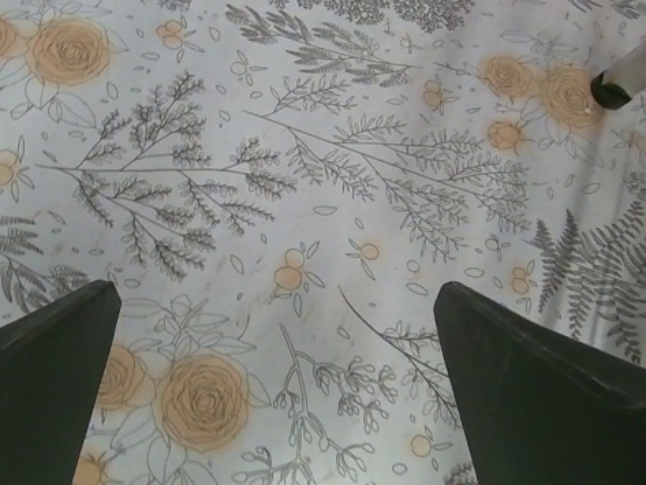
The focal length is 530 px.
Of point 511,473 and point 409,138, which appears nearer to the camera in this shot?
point 511,473

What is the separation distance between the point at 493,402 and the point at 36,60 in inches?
9.89

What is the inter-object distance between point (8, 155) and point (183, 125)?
0.081 meters

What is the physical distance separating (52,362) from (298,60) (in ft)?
0.706

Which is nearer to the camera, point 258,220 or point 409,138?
point 258,220

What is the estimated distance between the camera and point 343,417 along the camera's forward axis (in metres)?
0.231

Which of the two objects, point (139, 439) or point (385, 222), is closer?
point (139, 439)

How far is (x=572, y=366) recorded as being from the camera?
92mm

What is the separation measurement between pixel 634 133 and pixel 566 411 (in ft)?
0.923

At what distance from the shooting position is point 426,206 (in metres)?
0.270

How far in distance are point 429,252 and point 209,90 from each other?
0.136 m

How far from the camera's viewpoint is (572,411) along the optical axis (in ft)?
0.281

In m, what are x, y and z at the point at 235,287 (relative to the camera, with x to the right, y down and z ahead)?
(-0.039, 0.020, 0.237)

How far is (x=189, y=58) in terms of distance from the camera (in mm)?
265

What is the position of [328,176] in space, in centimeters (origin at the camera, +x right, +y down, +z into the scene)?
(0.2, -3.2, 26.3)

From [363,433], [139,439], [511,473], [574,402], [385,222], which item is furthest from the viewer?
[385,222]

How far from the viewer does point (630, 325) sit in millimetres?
276

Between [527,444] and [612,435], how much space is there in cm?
2.7

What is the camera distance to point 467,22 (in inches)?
12.30

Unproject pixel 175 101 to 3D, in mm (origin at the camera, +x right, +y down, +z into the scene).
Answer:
(-73, -70, 256)

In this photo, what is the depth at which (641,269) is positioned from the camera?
287 mm

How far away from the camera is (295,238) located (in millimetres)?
250

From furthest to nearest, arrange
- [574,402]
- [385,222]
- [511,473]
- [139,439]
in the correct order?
[385,222] → [139,439] → [511,473] → [574,402]
